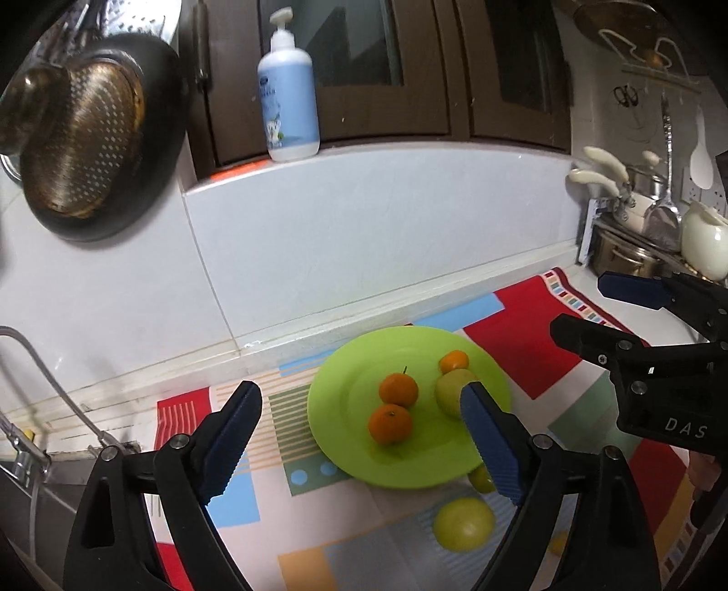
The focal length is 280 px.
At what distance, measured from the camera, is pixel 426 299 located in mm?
388

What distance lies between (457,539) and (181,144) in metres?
0.404

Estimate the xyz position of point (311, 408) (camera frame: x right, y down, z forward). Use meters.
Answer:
(-0.052, 0.105, 0.279)

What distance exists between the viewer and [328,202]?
0.936 feet

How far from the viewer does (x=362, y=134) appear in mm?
318

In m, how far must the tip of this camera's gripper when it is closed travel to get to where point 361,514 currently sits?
0.159

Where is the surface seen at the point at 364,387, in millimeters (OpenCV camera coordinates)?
(4, 90, 313)

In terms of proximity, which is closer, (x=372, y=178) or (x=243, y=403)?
(x=243, y=403)

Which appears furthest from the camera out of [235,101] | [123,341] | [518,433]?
[123,341]

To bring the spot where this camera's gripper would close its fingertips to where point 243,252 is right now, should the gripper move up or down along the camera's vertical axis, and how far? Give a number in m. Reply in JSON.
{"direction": "up", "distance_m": 0.095}

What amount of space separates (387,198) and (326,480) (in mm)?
309

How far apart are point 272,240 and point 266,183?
6.2 cm

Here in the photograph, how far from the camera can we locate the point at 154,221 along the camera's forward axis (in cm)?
21.9

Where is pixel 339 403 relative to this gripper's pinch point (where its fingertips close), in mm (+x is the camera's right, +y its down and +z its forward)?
(-23, 68, 160)

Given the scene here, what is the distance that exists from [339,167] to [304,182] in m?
0.041

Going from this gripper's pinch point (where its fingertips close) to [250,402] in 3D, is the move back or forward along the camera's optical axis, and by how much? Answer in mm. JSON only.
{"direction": "back", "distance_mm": 33}

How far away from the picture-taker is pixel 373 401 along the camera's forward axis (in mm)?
296

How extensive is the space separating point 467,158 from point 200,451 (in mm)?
395

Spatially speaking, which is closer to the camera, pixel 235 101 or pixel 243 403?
pixel 243 403

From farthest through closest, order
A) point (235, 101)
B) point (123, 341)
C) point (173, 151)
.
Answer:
point (123, 341) → point (235, 101) → point (173, 151)

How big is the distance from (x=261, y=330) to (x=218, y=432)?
273 mm

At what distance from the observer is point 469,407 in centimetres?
10.0

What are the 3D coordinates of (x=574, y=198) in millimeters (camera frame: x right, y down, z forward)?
(461, -237, 437)

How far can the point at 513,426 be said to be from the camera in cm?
7.5

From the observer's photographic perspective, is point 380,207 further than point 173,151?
Yes

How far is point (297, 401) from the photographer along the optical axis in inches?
12.18

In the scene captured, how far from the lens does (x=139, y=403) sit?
29.0 cm
